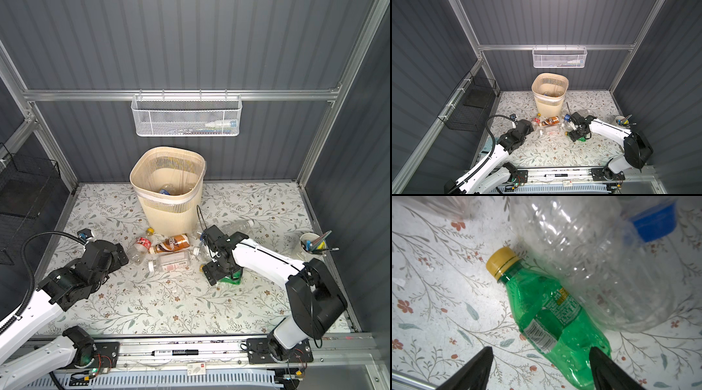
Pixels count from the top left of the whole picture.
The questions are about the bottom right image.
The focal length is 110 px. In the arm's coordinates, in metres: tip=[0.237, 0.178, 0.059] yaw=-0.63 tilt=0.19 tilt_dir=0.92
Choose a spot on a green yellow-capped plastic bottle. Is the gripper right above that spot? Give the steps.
Green yellow-capped plastic bottle: pixel (553, 317)
Going straight down, the gripper lands at: (540, 348)
Gap right in the image ≈ 0.012 m
Gap up in the image ≈ 0.024 m
Image right, in the arm's axes = (cos(yaw), sin(yaw)) = (cos(-0.63), sin(-0.63)) = (0.808, -0.589)
Image up, in the arm's axes = (-sin(yaw), cos(yaw)) = (0.589, 0.808)
Move = gap right · image right + gap up · image up = 0.012 · (0.808, -0.589) + 0.024 · (0.589, 0.808) = (0.024, 0.012) m
Target = tip + move = (0.237, 0.178) + (0.024, 0.012) = (0.261, 0.190) m
Distance to move = √(0.024² + 0.012²) = 0.027 m
Lined up (within 0.02 m)? 0.027 ≥ 0.02, so no
